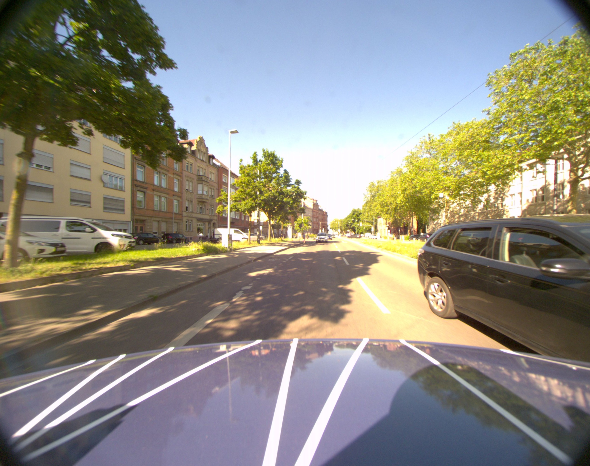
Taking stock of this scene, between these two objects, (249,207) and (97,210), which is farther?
(97,210)

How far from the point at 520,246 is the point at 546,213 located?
38462 mm

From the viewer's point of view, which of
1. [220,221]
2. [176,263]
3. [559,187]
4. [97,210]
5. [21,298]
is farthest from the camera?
[220,221]

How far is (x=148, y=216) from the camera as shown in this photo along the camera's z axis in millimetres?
28236

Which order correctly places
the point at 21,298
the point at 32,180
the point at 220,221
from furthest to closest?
the point at 220,221 → the point at 32,180 → the point at 21,298

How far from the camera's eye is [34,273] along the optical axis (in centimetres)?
575

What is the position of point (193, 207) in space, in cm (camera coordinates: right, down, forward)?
(-1876, -497, 3771)

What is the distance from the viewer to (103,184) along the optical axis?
22585 mm

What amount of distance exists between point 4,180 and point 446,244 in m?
27.7

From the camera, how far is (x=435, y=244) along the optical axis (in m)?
3.92

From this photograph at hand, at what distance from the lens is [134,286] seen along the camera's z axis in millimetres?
6023

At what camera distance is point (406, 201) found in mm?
36240

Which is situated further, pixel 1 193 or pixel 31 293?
pixel 1 193

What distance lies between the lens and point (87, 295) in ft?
16.7

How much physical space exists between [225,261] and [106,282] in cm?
527

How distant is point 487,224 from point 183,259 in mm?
51552

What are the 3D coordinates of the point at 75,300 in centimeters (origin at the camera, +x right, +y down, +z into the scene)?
(-507, 150, 476)

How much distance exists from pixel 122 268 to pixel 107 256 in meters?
3.54

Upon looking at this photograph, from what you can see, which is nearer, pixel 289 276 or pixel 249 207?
pixel 289 276

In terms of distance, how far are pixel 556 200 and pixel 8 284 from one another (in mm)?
46043

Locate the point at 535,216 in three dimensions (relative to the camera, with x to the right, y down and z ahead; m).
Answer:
(33.17, -2.68, 28.77)

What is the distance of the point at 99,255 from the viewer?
9.59 meters

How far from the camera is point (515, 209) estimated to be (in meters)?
31.8
